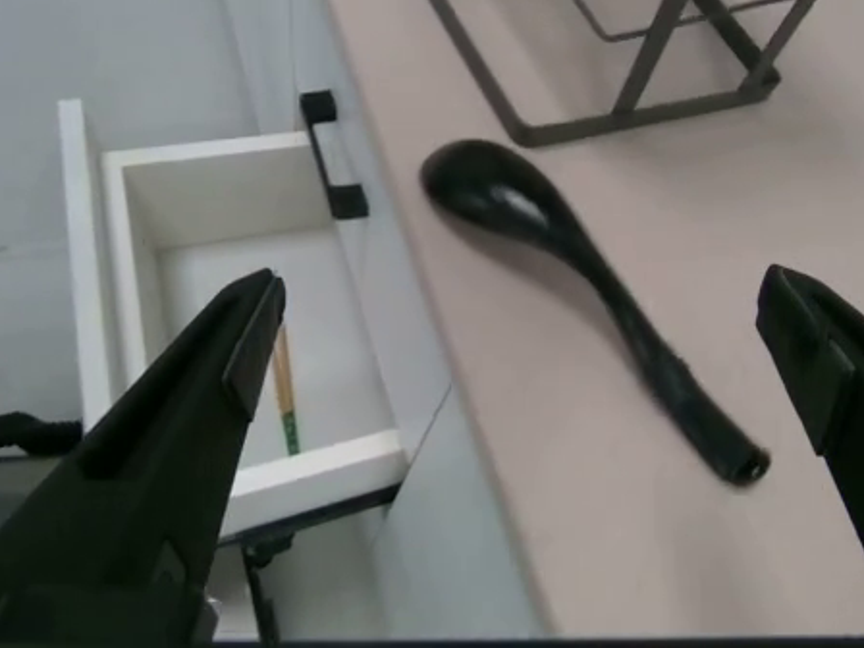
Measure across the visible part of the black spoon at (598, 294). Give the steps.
Actual size ≈ 15.5 cm
Edge pixels: (445, 147), (768, 457)
Apparent size = √((768 − 445)² + (457 − 147)²) = 448 px
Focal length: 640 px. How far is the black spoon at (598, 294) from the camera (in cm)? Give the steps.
Distance from the camera = focal length × actual size ÷ apparent size = 640 × 15.5 ÷ 448 = 22.1 cm
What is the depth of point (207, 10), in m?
1.251
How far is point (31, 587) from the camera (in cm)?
6.1
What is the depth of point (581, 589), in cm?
18.5
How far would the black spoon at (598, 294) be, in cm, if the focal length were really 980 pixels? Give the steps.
Distance from the camera = focal length × actual size ÷ apparent size = 980 × 15.5 ÷ 448 = 33.9 cm
